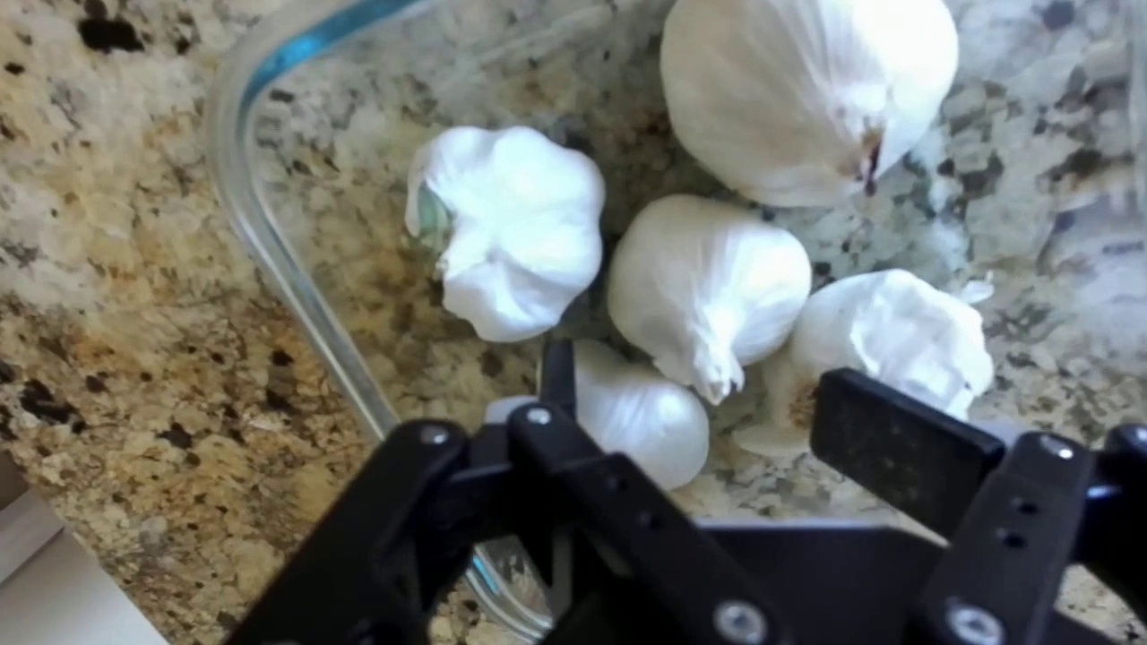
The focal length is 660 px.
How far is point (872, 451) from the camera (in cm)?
13.4
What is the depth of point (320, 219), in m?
0.196
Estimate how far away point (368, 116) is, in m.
0.181
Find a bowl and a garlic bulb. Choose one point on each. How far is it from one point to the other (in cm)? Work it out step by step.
Bowl: pixel (1005, 209), depth ~ 17.4 cm
Garlic bulb: pixel (806, 81), depth ~ 12.2 cm
Gap in the image plane ~ 7.2 cm
Depth gap = 17.4 - 12.2 = 5.2 cm
Total distance = sqrt(gap in the image plane**2 + depth gap**2) = sqrt(7.2**2 + 5.2**2) = 8.9 cm
